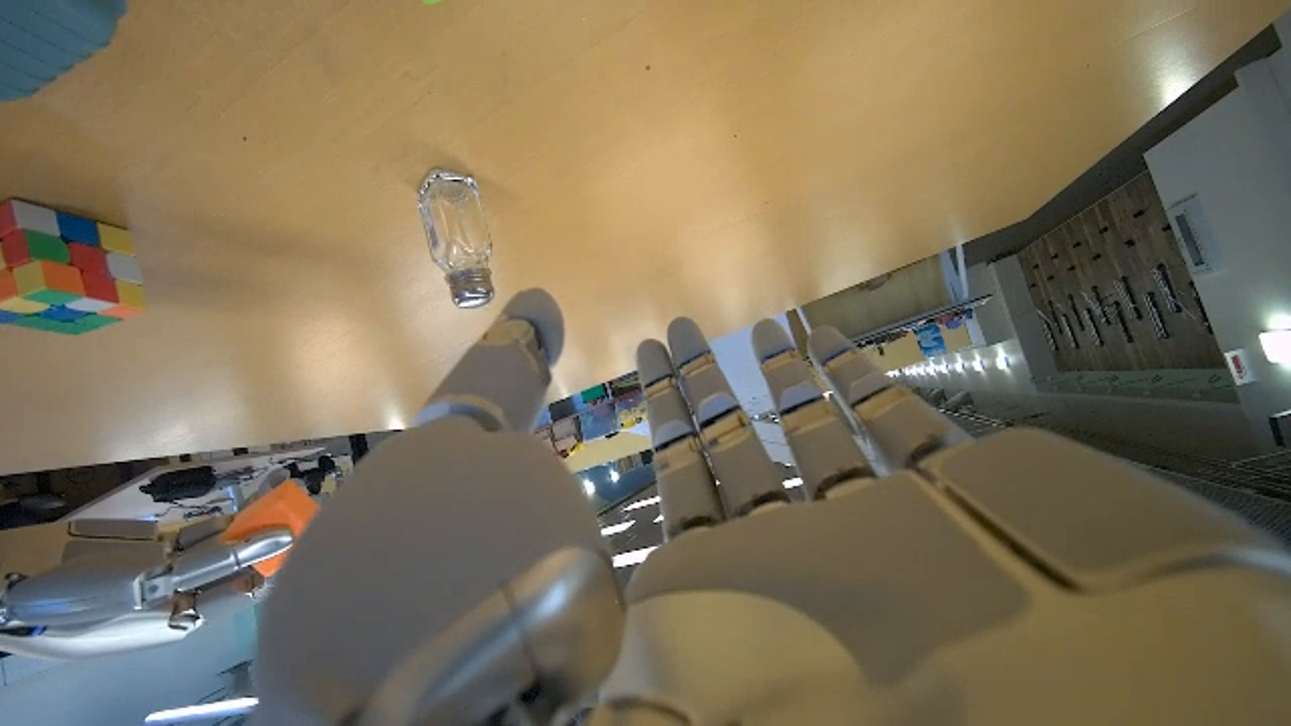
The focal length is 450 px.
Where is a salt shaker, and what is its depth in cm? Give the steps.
Position in the image: (454, 234)
Edge pixels: (428, 245), (488, 229)
Span in the image = √((488 − 428)² + (245 − 229)²) = 62 px
Real span ≈ 4.8 cm
Depth = focal length × real span / span in the image = 450 × 4.8 / 62 = 34.8 cm
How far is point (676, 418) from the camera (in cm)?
15.7
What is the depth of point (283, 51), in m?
0.237
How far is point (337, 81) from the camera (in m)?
0.261
